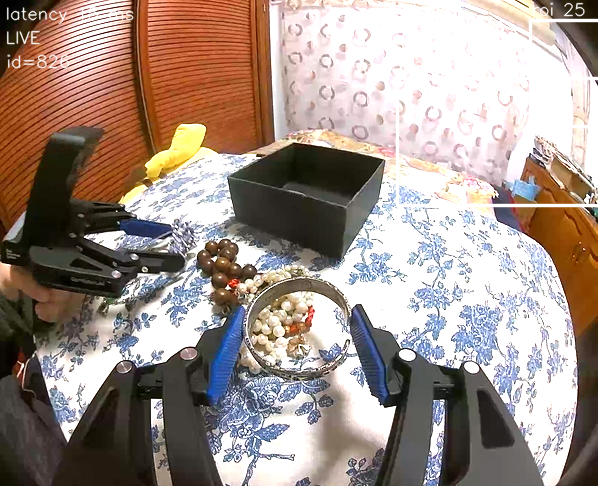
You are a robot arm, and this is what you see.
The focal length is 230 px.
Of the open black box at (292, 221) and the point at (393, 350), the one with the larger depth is the open black box at (292, 221).
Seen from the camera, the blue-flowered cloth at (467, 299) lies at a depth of 0.163 m.
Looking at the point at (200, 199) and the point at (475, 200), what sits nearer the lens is the point at (200, 199).
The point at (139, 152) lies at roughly 0.700 m from the camera.
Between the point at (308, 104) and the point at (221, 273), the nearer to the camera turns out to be the point at (221, 273).
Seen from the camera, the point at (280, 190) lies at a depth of 0.189 m.
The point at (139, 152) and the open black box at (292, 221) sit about 0.884 m from each other.
